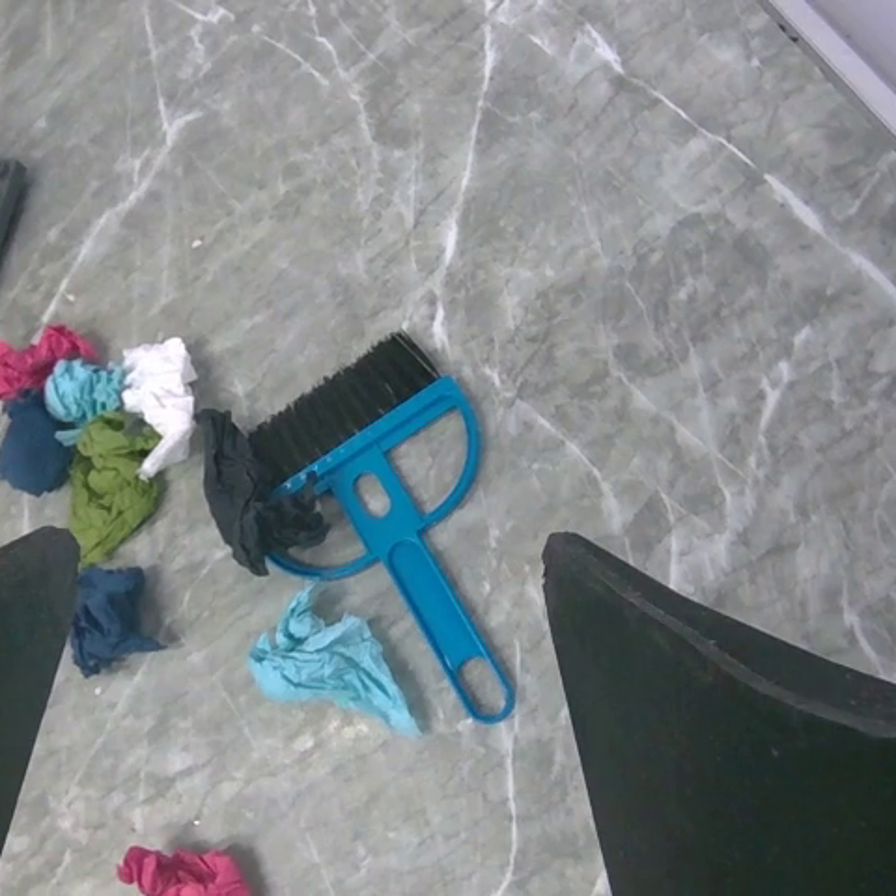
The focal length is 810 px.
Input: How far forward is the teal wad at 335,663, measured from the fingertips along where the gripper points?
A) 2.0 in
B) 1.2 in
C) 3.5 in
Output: A) 2.0 in
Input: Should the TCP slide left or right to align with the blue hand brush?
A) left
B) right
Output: B) right
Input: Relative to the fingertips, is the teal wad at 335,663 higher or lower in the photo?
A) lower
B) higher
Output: A) lower
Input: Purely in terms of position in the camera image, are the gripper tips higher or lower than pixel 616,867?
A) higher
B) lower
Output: A) higher
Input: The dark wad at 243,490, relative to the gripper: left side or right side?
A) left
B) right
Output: A) left
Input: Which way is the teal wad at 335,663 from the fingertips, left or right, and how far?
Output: Right: 0.2 in
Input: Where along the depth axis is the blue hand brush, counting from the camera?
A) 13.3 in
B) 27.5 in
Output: A) 13.3 in
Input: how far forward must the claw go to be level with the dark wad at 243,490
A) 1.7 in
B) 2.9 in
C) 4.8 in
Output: C) 4.8 in
